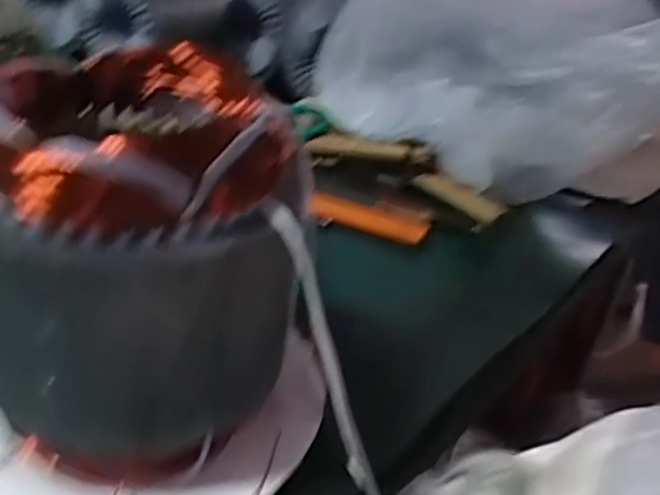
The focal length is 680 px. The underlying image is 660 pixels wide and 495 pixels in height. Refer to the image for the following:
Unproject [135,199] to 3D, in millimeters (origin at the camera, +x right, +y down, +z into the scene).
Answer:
(-71, -18, 244)

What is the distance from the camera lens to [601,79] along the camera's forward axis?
1.910 ft

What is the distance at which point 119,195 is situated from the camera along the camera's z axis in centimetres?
24.2

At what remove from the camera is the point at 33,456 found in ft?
0.983

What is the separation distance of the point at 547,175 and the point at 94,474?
47.1 centimetres

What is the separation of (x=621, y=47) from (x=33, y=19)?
75.5 cm

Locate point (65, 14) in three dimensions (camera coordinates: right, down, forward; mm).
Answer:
(-351, -309, 875)

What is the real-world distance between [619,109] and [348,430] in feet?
1.316

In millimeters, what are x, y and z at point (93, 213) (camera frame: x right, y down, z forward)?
(-87, -13, 244)

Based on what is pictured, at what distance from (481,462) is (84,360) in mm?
168

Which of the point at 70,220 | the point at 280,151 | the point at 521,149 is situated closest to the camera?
the point at 70,220

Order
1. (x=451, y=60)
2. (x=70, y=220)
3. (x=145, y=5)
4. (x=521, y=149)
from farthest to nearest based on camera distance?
(x=145, y=5) > (x=451, y=60) > (x=521, y=149) > (x=70, y=220)

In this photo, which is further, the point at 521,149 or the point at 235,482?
the point at 521,149

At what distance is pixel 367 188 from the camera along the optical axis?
0.619 meters

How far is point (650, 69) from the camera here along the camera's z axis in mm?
556

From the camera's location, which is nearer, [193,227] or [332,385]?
[193,227]

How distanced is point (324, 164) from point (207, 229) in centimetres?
37.2

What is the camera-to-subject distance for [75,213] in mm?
243

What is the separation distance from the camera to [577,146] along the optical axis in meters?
0.593

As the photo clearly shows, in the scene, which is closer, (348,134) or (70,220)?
(70,220)

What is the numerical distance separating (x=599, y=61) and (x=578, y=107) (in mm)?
43

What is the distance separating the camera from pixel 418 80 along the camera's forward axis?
74.2 centimetres

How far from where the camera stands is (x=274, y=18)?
0.868 m
